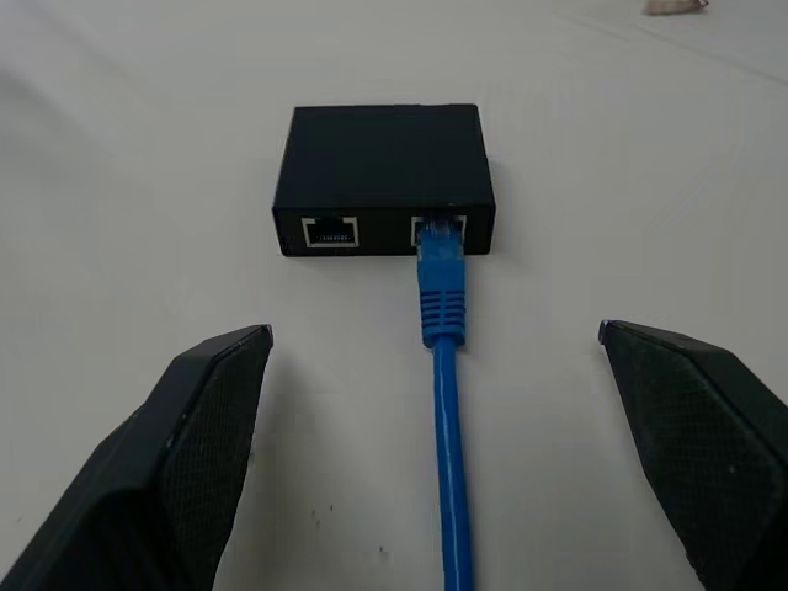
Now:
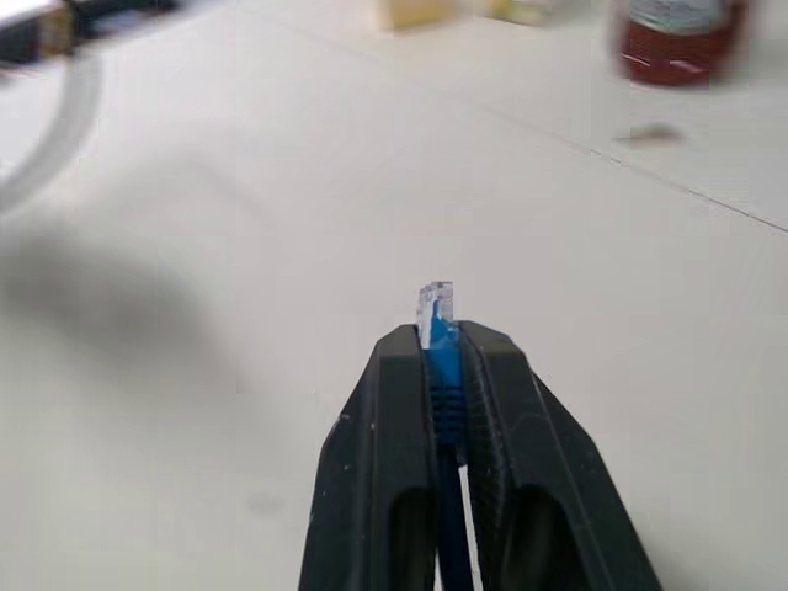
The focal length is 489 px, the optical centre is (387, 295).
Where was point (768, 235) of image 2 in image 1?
out of view
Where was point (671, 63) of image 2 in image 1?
out of view
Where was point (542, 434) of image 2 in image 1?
on the gripper
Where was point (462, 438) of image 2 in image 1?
on the gripper
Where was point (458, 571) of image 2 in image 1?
on the gripper
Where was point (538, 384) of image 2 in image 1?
on the gripper
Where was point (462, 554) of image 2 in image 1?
on the gripper
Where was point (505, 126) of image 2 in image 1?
out of view
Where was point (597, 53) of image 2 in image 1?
out of view
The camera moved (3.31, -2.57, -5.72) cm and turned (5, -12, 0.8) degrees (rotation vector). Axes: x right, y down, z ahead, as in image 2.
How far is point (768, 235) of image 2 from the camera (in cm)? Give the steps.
Match in image 1: out of view, so can't triangulate
Depth ≈ 20.0 cm
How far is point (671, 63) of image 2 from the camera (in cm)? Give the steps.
Match in image 1: out of view, so can't triangulate
Depth ≈ 27.8 cm
